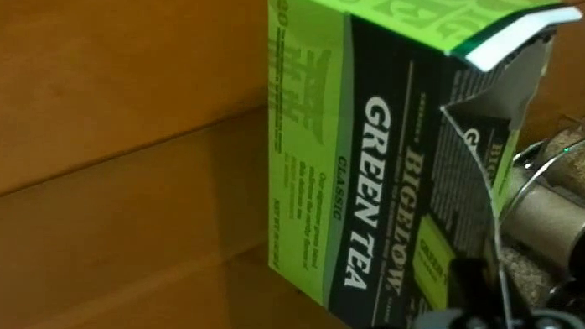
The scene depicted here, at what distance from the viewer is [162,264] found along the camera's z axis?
33.1 centimetres

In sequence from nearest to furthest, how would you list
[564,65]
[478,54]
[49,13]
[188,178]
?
1. [478,54]
2. [49,13]
3. [188,178]
4. [564,65]

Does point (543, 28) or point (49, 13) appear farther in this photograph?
point (49, 13)

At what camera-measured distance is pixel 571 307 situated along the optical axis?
0.354m

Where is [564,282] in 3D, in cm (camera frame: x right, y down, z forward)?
(16.6, 7.1, 35.4)

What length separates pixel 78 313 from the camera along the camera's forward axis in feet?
1.052

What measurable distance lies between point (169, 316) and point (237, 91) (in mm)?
133

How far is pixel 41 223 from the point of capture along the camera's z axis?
0.293 m

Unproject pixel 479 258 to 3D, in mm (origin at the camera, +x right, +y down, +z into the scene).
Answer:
(52, 26, 165)

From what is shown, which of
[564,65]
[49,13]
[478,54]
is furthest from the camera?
[564,65]

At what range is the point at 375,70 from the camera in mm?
210

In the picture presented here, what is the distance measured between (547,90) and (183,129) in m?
0.258

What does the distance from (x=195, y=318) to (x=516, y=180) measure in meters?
0.223

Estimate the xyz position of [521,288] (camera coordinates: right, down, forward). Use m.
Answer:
(0.144, 0.077, 0.367)

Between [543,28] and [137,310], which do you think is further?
[137,310]

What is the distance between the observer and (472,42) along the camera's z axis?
18.4 cm

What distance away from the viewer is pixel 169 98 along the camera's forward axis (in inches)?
11.58

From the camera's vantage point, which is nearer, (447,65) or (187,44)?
(447,65)

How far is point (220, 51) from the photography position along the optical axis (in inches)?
11.64

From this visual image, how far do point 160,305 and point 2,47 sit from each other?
15.2cm

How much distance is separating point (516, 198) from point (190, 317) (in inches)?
8.39

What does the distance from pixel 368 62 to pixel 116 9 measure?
0.379 feet

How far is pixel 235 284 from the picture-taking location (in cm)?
35.9
